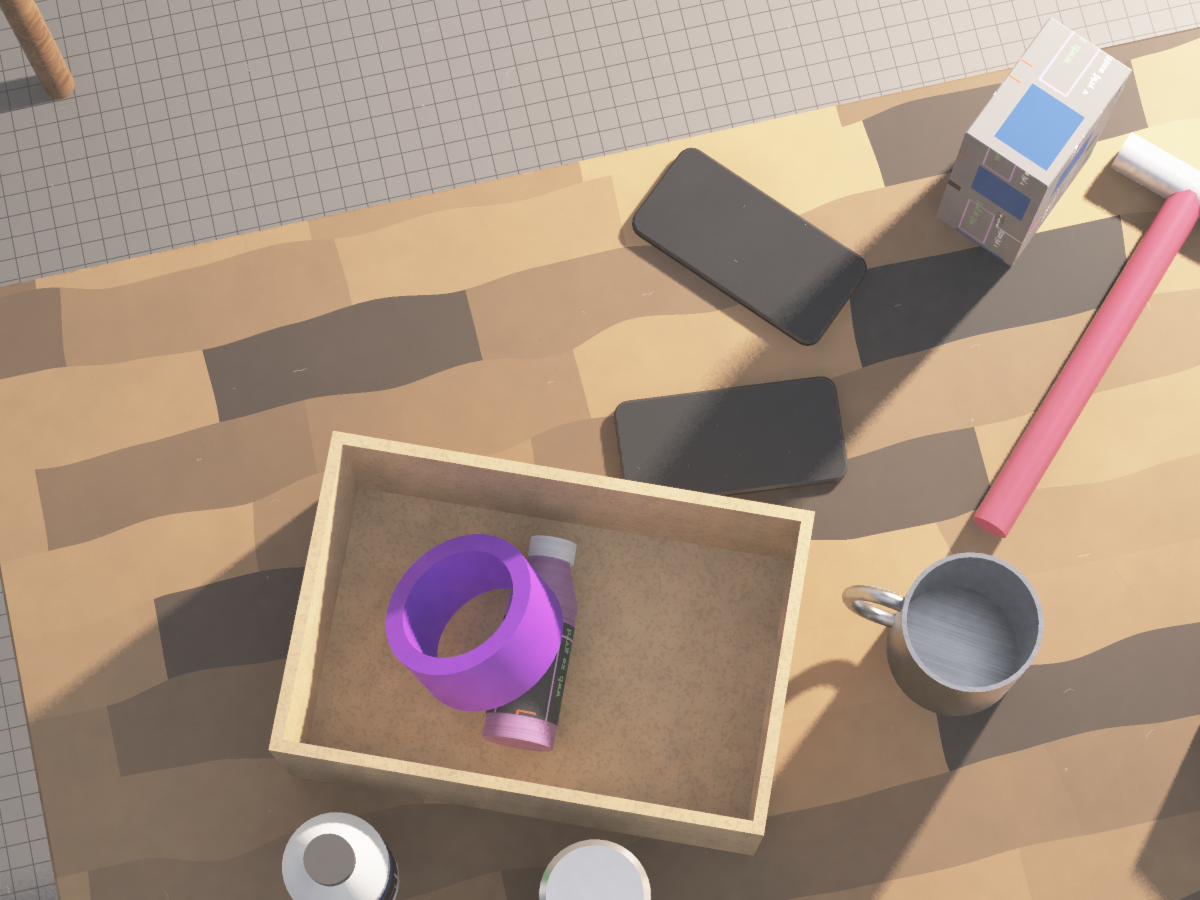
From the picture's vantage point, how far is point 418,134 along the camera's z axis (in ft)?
8.340

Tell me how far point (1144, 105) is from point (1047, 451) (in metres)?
0.261

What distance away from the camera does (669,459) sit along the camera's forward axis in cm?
184.1

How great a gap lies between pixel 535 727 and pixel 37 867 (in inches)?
30.82

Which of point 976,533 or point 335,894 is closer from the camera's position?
point 335,894

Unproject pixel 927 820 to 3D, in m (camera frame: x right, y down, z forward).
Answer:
(0.209, 0.236, 1.792)

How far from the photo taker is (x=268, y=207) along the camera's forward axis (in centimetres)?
252.6

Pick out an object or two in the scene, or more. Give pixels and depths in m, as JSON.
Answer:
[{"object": "bottle", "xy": [339, 861], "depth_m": 1.654}]

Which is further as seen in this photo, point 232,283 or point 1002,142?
point 232,283

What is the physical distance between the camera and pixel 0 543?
183.7cm

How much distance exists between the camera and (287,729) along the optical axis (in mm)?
1697

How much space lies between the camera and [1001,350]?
1.867 m

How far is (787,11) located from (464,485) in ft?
3.053

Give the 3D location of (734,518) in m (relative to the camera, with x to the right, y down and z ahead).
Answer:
(0.083, 0.042, 1.741)

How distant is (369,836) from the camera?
169.1 cm

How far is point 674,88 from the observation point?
255.2 centimetres
